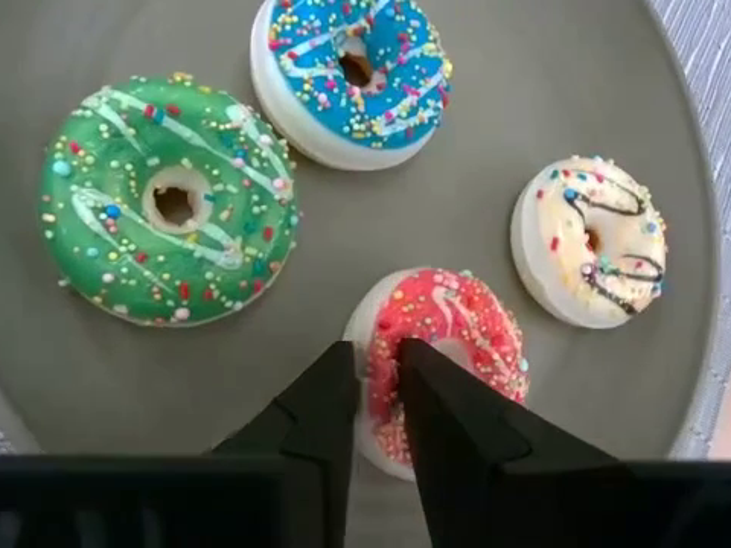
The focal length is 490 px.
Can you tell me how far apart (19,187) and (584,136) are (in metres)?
0.158

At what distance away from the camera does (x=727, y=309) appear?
0.199m

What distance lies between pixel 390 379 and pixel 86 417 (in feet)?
0.201

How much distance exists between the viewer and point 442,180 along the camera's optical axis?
5.49 inches

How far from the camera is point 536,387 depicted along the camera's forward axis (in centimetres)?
14.1

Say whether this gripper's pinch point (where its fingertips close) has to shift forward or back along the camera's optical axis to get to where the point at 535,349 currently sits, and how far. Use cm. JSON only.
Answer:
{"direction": "forward", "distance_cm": 3.4}

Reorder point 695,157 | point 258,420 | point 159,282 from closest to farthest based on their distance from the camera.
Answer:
point 258,420 → point 159,282 → point 695,157

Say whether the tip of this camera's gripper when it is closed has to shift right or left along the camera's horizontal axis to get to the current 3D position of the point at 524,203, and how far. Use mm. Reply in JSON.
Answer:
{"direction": "right", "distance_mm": 41}

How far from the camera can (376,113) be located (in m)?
0.115

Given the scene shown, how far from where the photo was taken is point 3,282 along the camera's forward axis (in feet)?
0.265

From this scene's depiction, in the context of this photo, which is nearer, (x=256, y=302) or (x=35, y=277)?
(x=35, y=277)

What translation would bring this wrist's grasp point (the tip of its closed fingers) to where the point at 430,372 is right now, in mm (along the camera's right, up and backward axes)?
(8, 3, 22)

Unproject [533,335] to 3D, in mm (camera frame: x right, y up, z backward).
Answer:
(48, -18, -144)

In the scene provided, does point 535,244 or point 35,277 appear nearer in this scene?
point 35,277

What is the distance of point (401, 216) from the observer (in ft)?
0.432

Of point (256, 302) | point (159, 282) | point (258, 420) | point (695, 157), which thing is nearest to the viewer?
point (258, 420)

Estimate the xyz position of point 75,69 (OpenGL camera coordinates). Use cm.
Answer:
(-5.9, 4.1, -9.6)

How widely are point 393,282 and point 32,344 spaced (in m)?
0.075

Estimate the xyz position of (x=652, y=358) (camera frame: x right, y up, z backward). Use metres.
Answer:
(0.083, -0.025, -0.147)

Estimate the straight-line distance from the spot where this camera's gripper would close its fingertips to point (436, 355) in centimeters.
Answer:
1.7

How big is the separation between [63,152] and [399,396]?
8.0 centimetres

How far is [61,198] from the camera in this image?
8.2cm

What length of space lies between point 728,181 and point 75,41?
0.241 m

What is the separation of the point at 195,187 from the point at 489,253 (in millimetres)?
84

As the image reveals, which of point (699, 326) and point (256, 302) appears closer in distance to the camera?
point (256, 302)

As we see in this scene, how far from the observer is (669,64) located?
0.528 ft

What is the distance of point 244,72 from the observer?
0.384 feet
